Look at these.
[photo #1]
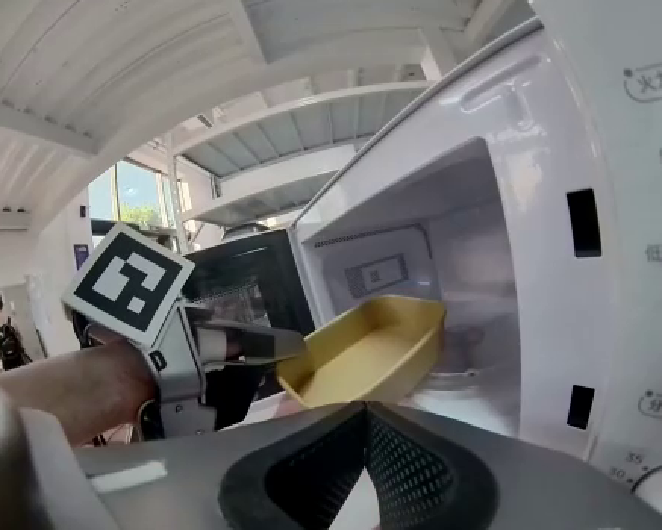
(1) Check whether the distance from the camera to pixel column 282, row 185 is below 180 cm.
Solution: Yes
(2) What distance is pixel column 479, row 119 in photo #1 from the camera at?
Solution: 7.5 cm
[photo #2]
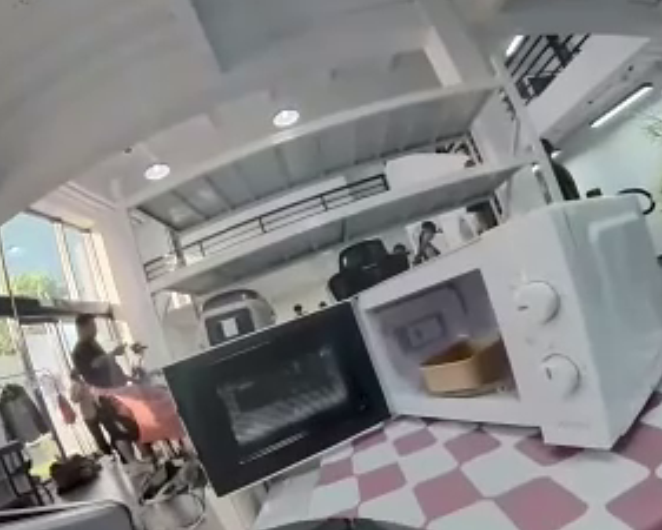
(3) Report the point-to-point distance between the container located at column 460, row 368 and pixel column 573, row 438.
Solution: 21.2 cm
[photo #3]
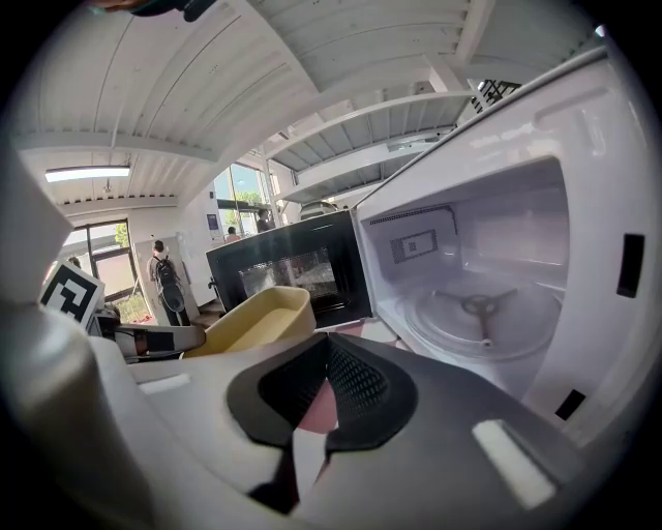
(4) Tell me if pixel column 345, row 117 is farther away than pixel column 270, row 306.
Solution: Yes
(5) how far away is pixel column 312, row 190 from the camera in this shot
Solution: 129.6 cm
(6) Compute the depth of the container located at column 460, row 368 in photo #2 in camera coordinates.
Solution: 48.5 cm
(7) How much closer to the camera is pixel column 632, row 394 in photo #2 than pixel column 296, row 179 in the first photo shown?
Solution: 90.3 cm
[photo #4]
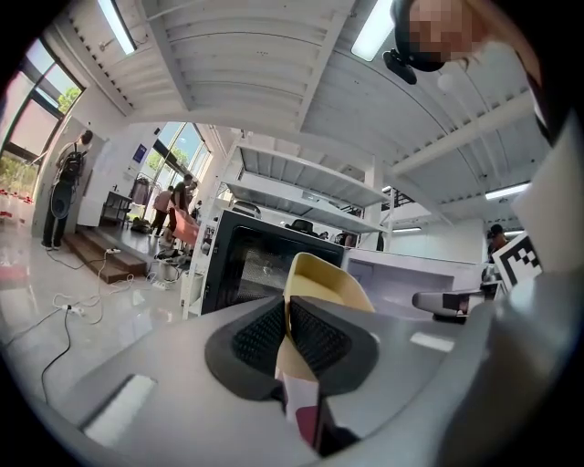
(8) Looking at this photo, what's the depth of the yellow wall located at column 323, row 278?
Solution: 20.8 cm
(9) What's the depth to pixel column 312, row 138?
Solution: 192.3 cm
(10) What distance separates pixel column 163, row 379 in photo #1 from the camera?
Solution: 11.0 cm
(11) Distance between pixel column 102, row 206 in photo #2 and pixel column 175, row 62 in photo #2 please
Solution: 532.7 cm
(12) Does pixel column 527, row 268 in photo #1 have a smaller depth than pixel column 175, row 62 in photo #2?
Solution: Yes
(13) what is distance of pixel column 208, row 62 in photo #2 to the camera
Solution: 207.4 cm
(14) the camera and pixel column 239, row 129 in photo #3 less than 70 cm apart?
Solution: No
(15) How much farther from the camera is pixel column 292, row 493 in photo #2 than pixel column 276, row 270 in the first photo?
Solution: 136.7 cm
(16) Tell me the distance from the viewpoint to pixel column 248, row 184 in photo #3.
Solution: 523.9 cm
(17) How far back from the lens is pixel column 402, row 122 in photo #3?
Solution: 106.6 cm
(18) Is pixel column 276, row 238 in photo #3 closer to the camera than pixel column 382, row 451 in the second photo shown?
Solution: Yes
